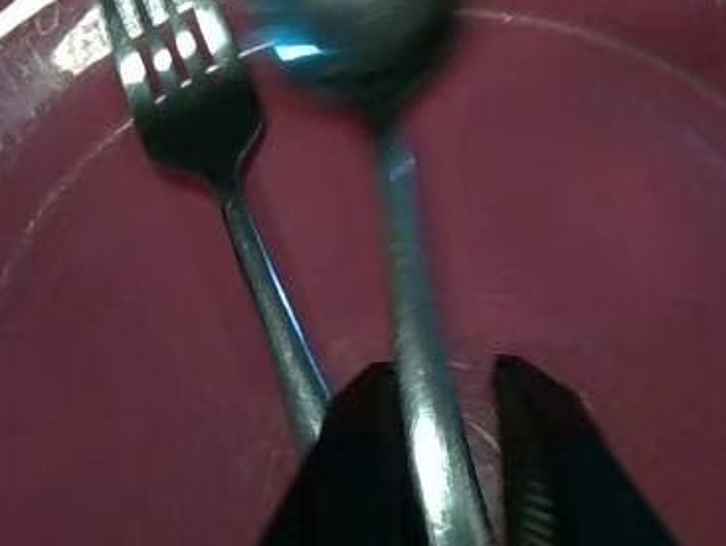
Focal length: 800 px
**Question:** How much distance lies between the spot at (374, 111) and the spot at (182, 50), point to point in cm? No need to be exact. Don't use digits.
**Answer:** four centimetres

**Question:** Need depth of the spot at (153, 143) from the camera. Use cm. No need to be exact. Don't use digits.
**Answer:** fourteen centimetres

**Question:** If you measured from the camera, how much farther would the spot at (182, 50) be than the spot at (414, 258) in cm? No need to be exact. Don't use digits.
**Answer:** two centimetres

